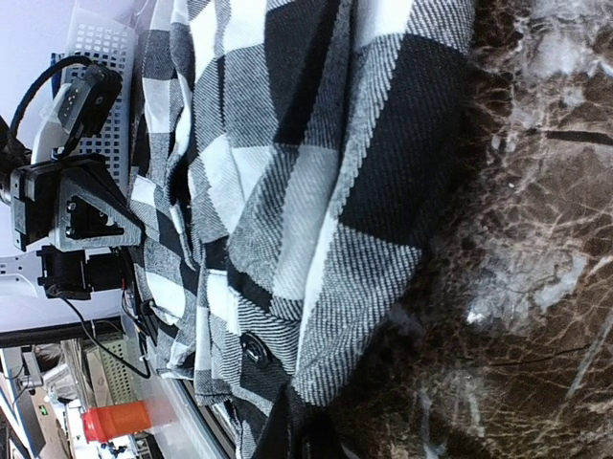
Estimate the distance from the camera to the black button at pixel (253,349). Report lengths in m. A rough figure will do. 0.10
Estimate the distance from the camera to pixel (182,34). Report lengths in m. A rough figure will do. 0.15
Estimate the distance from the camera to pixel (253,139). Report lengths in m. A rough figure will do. 0.10
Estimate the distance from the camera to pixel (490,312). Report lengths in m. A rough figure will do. 0.07
